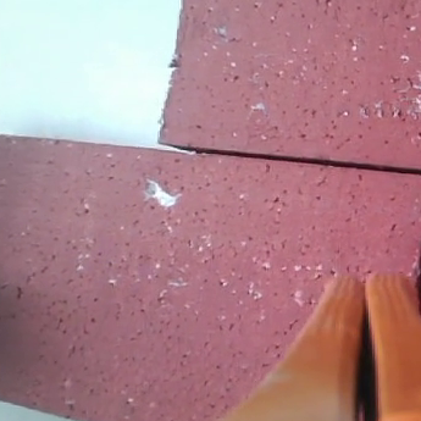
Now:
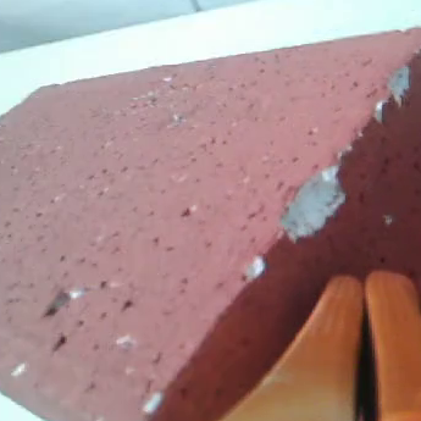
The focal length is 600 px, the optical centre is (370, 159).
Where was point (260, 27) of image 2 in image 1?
out of view
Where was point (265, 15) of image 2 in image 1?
out of view
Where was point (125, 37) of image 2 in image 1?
out of view
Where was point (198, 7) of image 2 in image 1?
out of view
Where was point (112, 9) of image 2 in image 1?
out of view
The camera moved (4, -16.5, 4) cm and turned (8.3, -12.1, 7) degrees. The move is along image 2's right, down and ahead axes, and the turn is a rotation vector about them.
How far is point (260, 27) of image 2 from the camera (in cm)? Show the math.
Same point in image 1: out of view, so can't triangulate
Estimated depth ≈ 36.2 cm
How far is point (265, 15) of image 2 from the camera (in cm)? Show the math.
Same point in image 1: out of view, so can't triangulate
Estimated depth ≈ 36.5 cm
